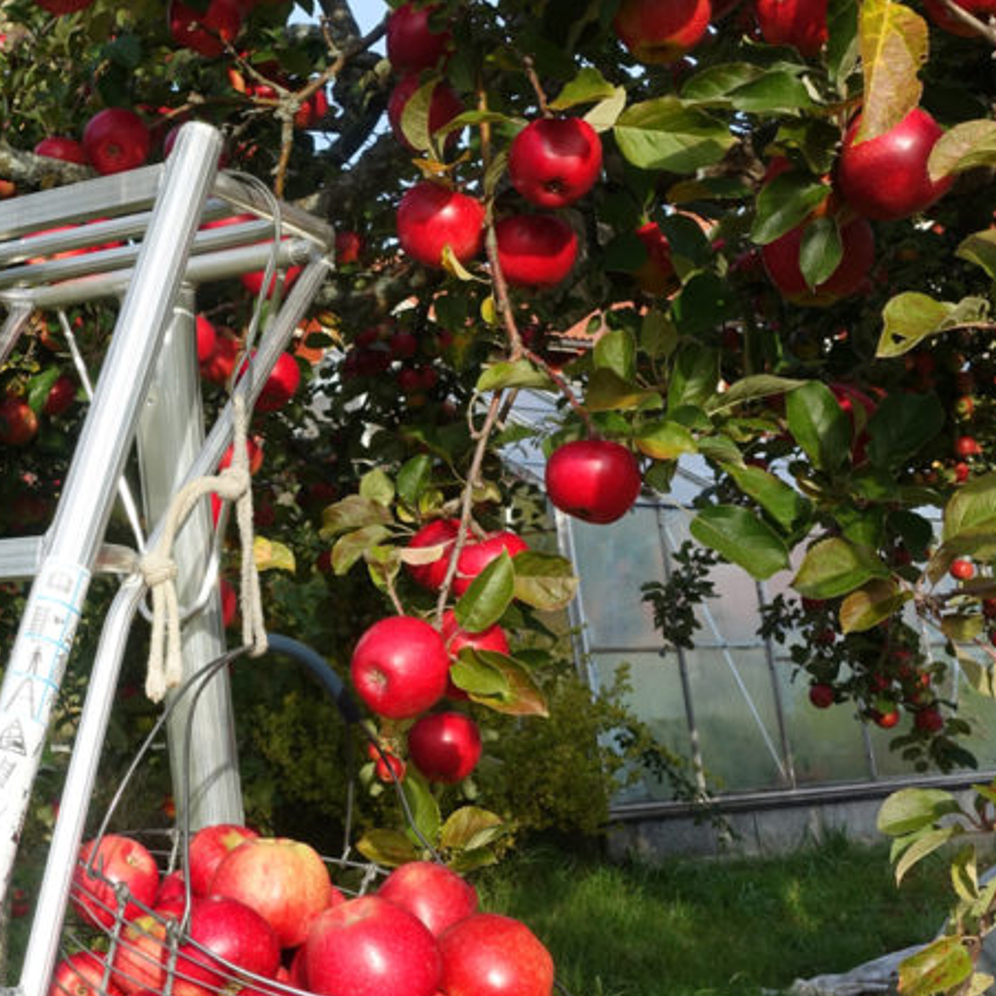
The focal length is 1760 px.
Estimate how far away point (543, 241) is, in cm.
152.6
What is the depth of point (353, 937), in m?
1.218
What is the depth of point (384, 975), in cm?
120.2
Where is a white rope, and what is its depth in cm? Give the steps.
Pixel: (168, 569)
Opposite edges: (159, 699), (243, 406)
Size in pixels = √((243 − 159)² + (699 − 406)²) = 305 px
Actual size ≈ 20.9 cm
Depth = focal length × actual size / size in pixels = 1760 × 20.9 / 305 = 120.6 cm
